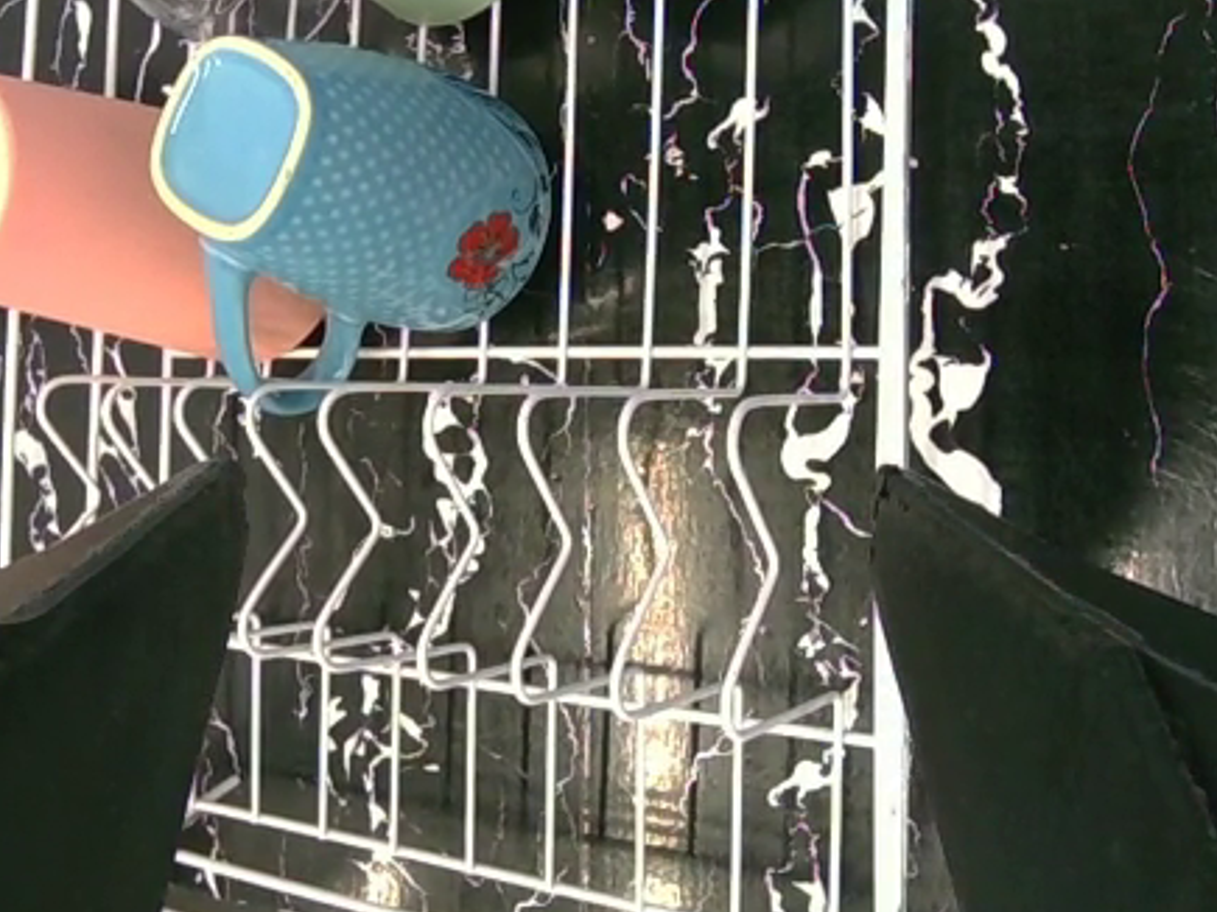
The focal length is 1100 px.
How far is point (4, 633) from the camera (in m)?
0.090
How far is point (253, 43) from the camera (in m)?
0.279
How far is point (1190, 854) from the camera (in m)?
0.073
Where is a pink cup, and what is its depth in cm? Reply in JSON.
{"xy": [12, 197], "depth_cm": 28.0}
